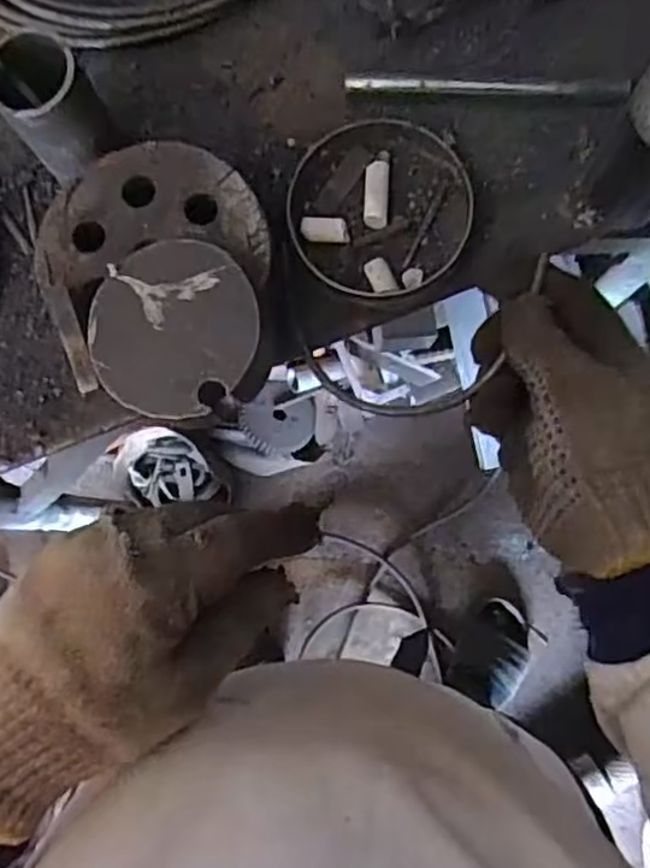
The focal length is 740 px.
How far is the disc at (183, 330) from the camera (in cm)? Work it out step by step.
Edge pixels: (173, 238), (173, 420)
True size ≈ 7.4 cm
Apparent size = 420 - 238 = 182 px
Depth = focal length · true size / apparent size = 740 · 7.4 / 182 = 30.1 cm
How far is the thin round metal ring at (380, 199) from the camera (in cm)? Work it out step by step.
Edge pixels: (285, 210), (474, 210)
True size ≈ 9.5 cm
Apparent size = 474 - 285 = 189 px
Depth = focal length · true size / apparent size = 740 · 9.5 / 189 = 37.2 cm
